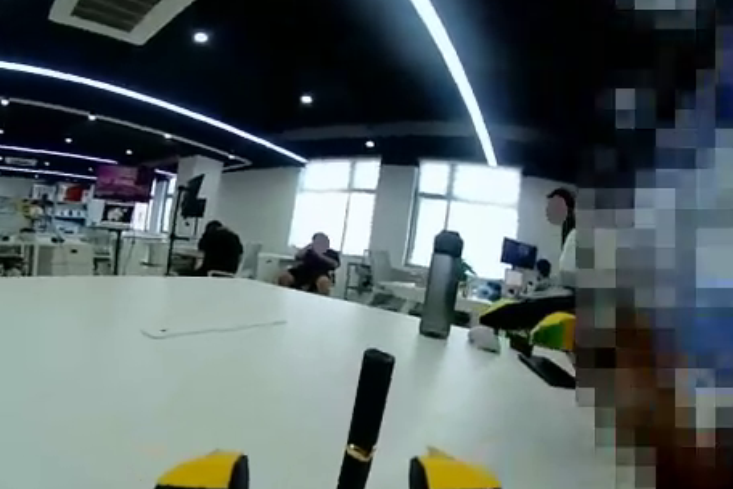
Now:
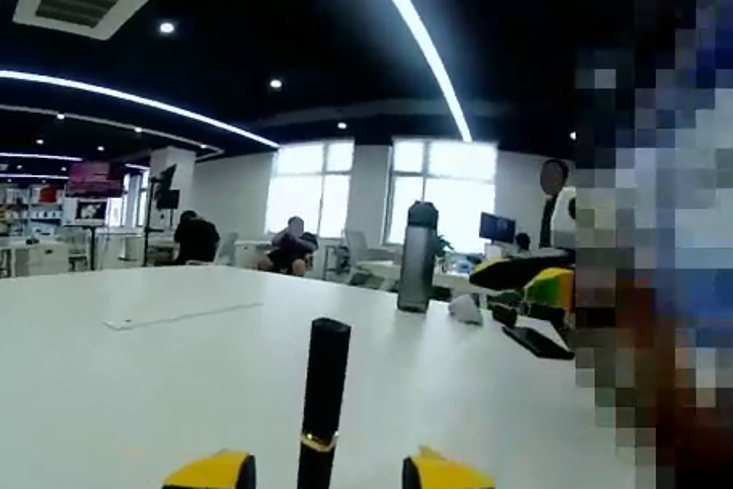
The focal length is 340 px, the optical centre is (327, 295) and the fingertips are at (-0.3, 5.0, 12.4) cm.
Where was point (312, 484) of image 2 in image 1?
out of view
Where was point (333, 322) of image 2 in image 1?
[381, 353]
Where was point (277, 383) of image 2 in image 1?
[302, 400]
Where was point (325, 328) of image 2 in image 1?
[375, 359]
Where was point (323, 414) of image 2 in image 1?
[368, 429]
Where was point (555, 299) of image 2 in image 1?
[559, 344]
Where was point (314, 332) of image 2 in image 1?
[365, 362]
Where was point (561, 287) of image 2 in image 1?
[565, 332]
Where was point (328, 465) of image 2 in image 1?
[366, 473]
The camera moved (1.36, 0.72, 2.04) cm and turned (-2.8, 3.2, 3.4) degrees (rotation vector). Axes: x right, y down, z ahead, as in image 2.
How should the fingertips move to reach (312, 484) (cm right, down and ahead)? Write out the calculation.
In image 1: out of view, so can't triangulate
Depth ≈ 14.8 cm
Right of the camera ≈ -0.7 cm
Down from the camera ≈ 9.3 cm
Offset = (right, down, depth) − fingertips = (-0.7, 9.3, 14.8) − (-0.3, 5.0, 12.4) = (-0.4, 4.3, 2.4) cm
Between the fingers? no
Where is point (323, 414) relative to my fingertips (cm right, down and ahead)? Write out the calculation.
In image 1: (368, 429)
Lens distortion: too large to triangulate
Depth ≈ 14.0 cm
Right of the camera ≈ -0.1 cm
Down from the camera ≈ 5.1 cm
Offset = (right, down, depth) − fingertips = (-0.1, 5.1, 14.0) − (-0.3, 5.0, 12.4) = (0.2, 0.1, 1.6) cm
Between the fingers? no
